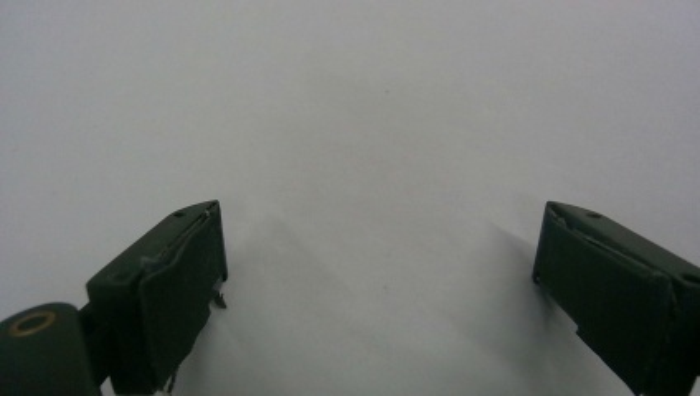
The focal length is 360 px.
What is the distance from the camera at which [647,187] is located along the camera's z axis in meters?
0.12

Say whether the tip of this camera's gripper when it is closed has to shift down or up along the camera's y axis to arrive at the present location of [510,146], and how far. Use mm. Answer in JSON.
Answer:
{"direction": "up", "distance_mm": 24}

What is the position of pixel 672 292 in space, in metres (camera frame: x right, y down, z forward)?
(0.050, 0.015, 0.055)

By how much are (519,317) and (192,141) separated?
4.54 inches

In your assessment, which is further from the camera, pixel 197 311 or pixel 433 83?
pixel 433 83

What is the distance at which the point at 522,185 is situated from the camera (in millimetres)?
114

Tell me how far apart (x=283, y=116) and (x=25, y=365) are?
97mm

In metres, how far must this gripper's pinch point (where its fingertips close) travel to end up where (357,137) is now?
0.03

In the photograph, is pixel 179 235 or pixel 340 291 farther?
pixel 340 291

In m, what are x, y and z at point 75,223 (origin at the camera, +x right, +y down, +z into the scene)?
(-0.084, 0.008, 0.109)

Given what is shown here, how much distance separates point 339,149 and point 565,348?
3.39 inches

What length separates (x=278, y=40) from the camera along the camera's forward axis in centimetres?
14.7

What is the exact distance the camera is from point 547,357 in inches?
3.57

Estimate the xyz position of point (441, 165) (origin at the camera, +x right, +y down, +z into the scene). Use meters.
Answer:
(0.030, -0.011, 0.119)

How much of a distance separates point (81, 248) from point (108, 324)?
2.64 inches

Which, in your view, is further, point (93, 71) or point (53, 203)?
point (93, 71)

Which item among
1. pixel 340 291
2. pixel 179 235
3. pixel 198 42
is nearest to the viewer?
pixel 179 235

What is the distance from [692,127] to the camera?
4.99 inches

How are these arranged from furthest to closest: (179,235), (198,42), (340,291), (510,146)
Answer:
(198,42)
(510,146)
(340,291)
(179,235)

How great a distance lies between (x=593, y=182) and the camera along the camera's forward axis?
115mm

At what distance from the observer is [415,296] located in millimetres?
98

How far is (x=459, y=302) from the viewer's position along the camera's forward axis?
3.82 inches

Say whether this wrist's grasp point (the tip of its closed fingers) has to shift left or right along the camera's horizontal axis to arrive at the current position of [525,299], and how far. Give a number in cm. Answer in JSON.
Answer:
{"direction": "right", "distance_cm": 3.9}

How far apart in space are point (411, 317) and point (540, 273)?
0.04 metres

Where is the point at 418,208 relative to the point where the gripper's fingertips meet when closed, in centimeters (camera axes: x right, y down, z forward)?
(1.2, -0.3, -0.2)

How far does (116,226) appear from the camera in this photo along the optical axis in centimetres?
10.8

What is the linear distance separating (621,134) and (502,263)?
0.229 feet
